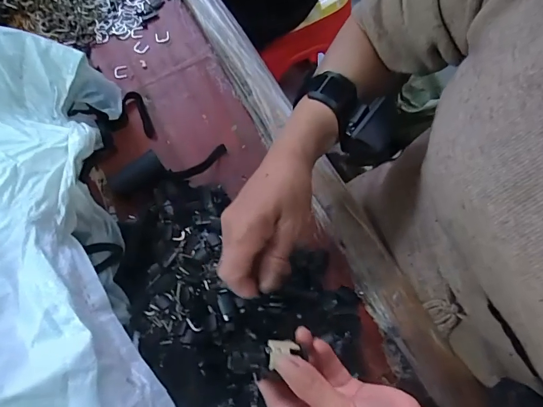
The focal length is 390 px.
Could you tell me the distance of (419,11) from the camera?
295 mm

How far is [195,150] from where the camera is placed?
0.478 metres

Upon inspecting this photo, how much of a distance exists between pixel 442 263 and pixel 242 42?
37.0 centimetres

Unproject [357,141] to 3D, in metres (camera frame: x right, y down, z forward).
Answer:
(0.072, -0.052, 0.325)

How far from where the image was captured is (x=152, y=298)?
38.5 centimetres

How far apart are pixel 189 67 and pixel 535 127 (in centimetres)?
43.4

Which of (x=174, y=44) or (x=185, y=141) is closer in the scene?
(x=185, y=141)

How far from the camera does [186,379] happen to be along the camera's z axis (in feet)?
1.131

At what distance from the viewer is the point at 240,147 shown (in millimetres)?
469

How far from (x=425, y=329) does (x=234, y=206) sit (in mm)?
206

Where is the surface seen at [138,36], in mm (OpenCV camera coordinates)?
(-190, -239, 552)

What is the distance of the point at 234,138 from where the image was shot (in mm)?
472

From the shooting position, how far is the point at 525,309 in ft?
0.692

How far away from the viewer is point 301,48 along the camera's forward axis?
854 mm

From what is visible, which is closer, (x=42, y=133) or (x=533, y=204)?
(x=533, y=204)

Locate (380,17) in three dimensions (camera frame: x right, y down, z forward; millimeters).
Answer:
(93, -159, 331)

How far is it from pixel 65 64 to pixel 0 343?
0.279m

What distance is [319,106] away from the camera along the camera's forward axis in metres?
0.324

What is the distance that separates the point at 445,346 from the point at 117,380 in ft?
0.885

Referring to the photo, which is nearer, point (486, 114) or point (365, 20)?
point (486, 114)

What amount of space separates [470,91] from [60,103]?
382 mm

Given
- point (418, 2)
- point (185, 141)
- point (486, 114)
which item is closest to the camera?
point (486, 114)

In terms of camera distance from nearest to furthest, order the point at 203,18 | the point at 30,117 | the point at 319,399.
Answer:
1. the point at 319,399
2. the point at 30,117
3. the point at 203,18
